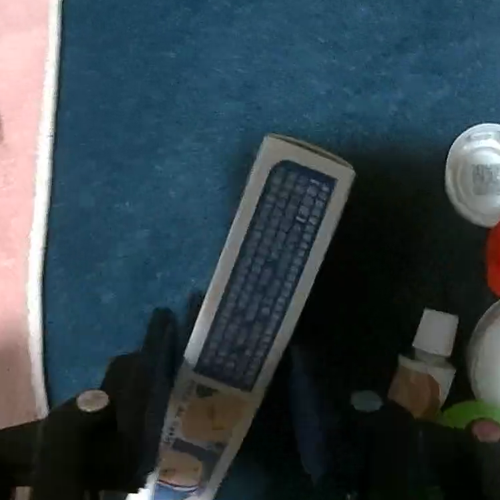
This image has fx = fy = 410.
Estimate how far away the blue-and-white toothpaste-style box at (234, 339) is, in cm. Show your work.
Actual span ≈ 2.6 cm
Edge pixels: (193, 324), (281, 357)
Span in the image = sqrt((281 - 193)^2 + (357 - 324)^2) = 94 px
Distance = focal length * actual span / span in the image = 410 * 2.6 / 94 = 11.3 cm
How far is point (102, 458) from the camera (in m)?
0.07
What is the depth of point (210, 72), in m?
0.15
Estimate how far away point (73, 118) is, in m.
0.18
